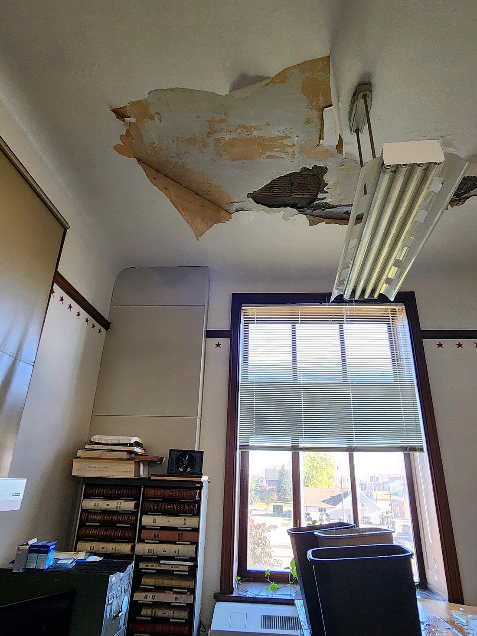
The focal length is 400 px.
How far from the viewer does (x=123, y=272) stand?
4316mm

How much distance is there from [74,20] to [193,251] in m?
2.21

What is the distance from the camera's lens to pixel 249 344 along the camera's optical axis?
163 inches

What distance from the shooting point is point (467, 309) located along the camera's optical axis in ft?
13.4

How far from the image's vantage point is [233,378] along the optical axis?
3941mm

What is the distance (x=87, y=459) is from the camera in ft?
10.1

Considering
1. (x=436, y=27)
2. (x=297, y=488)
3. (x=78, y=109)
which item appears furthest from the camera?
(x=297, y=488)

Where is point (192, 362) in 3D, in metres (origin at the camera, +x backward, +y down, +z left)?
(-3.88, 0.43, 0.45)

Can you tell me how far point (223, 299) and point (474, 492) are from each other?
9.61 feet

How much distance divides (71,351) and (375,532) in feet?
8.46

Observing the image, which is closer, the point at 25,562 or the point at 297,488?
the point at 25,562

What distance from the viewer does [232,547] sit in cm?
338

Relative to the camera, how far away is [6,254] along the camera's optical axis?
208 centimetres

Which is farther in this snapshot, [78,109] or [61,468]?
[61,468]

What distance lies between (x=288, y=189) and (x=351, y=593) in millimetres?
2609

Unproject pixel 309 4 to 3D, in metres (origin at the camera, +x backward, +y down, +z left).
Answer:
(-1.87, -1.47, -0.33)

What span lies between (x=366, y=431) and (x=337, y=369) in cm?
64

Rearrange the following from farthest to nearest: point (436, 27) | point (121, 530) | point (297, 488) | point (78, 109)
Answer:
point (297, 488) → point (121, 530) → point (78, 109) → point (436, 27)

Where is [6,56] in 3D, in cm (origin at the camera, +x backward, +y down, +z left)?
(-212, -140, 124)

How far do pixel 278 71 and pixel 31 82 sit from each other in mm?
1398

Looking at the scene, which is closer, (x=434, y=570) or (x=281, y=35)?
(x=281, y=35)

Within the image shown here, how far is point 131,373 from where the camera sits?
3857 millimetres

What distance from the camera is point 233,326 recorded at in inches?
164
